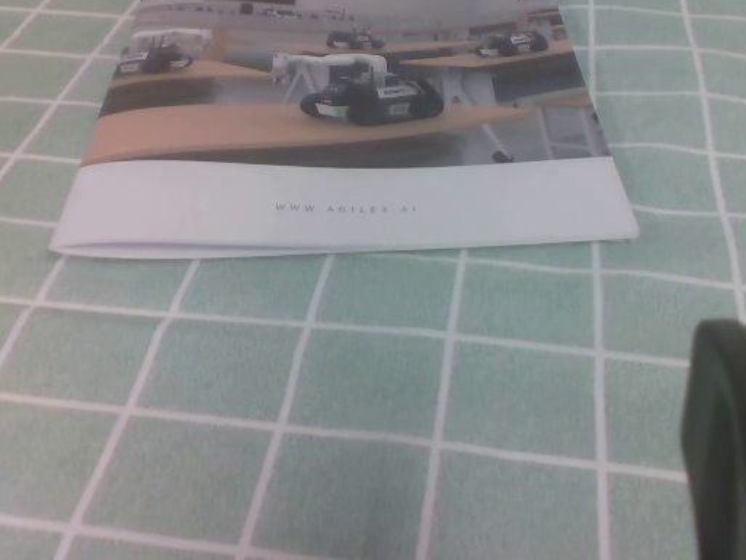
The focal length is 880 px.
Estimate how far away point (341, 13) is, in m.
0.45
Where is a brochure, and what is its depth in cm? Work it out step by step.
Position in the image: (329, 88)
Opposite edges: (108, 85), (585, 85)
Apparent size = 585 - 108 = 477 px
True size ≈ 21.3 cm
Depth = focal length * true size / apparent size = 880 * 21.3 / 477 = 39.3 cm
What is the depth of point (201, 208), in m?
0.34
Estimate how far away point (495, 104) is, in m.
0.39
